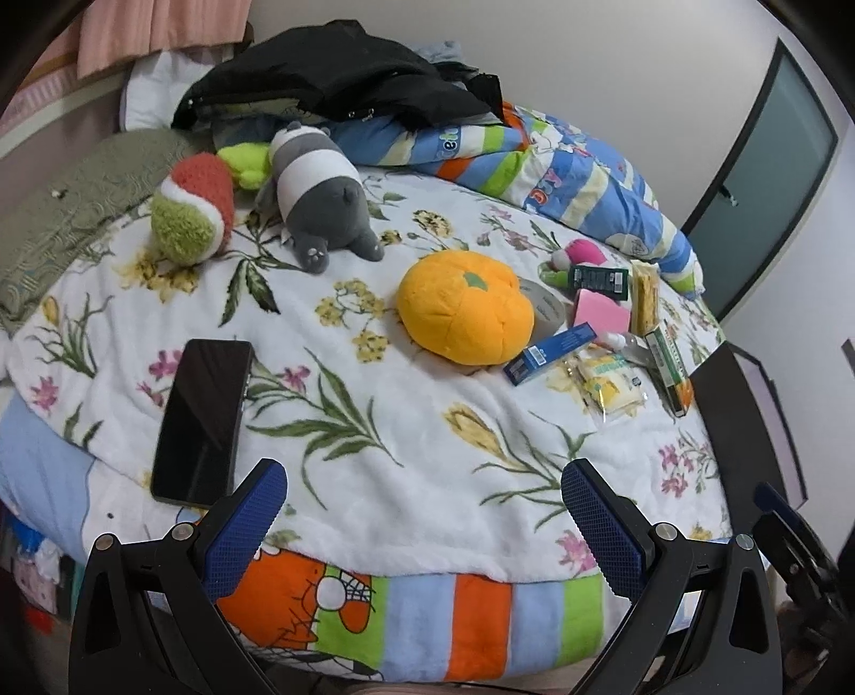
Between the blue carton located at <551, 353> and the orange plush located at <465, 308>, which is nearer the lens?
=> The orange plush.
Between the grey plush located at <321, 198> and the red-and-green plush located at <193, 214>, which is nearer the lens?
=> The red-and-green plush.
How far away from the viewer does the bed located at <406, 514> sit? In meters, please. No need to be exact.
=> 0.24 m.
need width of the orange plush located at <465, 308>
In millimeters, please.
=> 144 mm.
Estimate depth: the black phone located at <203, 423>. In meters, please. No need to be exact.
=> 0.23 m.
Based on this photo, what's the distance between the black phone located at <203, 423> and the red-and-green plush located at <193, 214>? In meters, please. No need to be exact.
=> 0.22 m.
